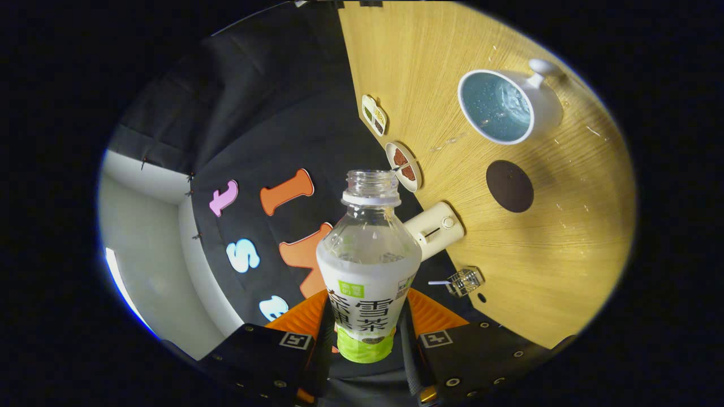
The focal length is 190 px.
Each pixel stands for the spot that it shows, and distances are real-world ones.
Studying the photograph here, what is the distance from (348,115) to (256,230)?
0.86m

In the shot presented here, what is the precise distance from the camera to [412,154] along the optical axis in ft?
1.65

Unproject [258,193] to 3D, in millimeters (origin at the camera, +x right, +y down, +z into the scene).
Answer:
(-593, -113, 895)

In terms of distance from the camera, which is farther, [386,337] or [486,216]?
[486,216]

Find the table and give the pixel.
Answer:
(565, 271)

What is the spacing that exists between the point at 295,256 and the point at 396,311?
2.629 feet

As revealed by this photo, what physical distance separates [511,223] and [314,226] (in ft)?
2.45

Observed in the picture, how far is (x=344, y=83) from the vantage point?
34.91 inches

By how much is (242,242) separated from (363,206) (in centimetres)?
108.6

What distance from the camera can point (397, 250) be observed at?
89mm

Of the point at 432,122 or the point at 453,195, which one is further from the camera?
the point at 453,195

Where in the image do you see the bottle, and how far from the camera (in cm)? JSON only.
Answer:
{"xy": [367, 271], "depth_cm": 8.1}

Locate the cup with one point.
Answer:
[500, 107]

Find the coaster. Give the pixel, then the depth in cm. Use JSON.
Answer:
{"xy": [510, 186], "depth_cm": 22.3}

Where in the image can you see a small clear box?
[465,281]

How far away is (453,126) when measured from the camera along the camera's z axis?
0.879 feet

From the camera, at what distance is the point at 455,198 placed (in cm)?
41.0

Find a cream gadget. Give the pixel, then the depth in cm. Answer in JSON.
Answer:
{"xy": [435, 227], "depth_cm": 43.3}

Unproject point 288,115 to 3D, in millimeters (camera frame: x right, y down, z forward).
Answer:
(-484, -684, 933)

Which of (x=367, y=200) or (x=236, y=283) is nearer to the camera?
(x=367, y=200)

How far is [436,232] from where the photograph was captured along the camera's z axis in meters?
0.42

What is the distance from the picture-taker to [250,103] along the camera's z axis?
0.79 metres

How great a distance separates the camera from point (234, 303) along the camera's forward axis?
2.911 feet
